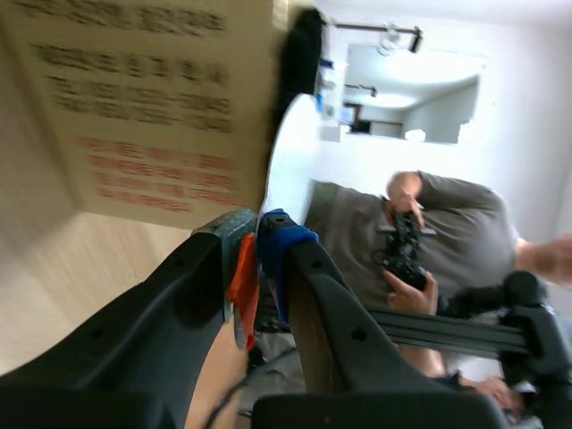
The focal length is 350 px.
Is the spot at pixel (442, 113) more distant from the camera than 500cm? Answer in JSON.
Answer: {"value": false}
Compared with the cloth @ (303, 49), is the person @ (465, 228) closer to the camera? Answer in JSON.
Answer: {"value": false}
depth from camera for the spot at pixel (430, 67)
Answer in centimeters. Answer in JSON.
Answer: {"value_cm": 232.7}
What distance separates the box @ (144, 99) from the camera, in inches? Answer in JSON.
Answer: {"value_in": 5.1}
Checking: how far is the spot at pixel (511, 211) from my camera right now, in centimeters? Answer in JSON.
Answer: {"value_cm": 228.8}
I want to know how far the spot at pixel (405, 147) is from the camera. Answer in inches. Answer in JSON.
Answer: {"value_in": 92.4}
